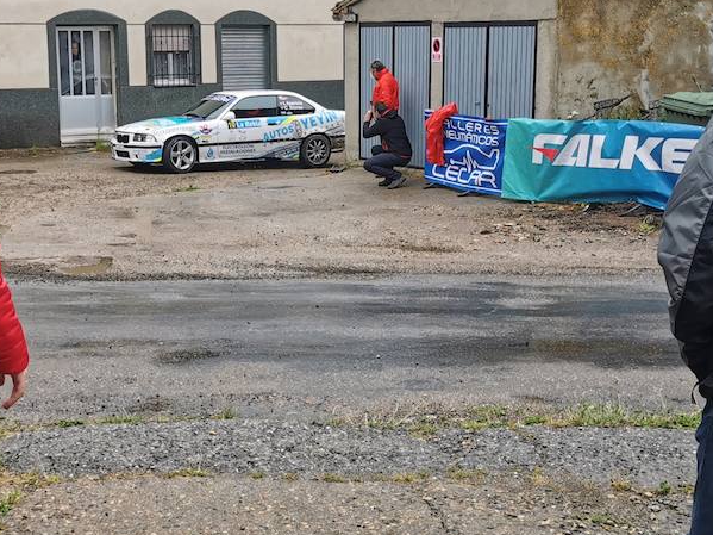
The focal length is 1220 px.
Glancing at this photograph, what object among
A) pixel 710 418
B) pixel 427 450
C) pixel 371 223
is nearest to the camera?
pixel 710 418

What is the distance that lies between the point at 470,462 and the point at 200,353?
3.34 metres

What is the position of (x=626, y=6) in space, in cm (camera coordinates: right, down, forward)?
(381, -368, 1744)

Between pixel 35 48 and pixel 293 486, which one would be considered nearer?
pixel 293 486

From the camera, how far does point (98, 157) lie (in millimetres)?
24773

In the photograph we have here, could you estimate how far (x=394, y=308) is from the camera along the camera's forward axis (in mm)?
10382

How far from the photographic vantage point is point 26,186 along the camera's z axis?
64.8 feet

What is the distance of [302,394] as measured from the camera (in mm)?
7418

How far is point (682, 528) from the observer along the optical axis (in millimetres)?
4876

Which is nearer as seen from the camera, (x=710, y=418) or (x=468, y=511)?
(x=710, y=418)

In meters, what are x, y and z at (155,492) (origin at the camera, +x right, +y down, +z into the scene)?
(-0.86, 0.96, 5.16)

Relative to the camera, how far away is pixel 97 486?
206 inches

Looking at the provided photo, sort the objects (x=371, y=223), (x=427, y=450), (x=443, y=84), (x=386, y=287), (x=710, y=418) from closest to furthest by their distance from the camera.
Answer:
(x=710, y=418), (x=427, y=450), (x=386, y=287), (x=371, y=223), (x=443, y=84)

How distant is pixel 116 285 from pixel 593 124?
722 centimetres

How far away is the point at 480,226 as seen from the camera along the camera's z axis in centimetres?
1530

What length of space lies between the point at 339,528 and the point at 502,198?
41.9 feet

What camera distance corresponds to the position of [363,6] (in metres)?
21.1

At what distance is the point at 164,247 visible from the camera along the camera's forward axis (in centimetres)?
1373

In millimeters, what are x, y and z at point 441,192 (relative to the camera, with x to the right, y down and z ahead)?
(1258, -1117, 18277)

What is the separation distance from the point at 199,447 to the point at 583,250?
8.57 metres

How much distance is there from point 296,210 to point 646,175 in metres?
4.66

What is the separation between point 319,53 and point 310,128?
7.98 m

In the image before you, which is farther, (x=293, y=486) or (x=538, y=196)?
(x=538, y=196)
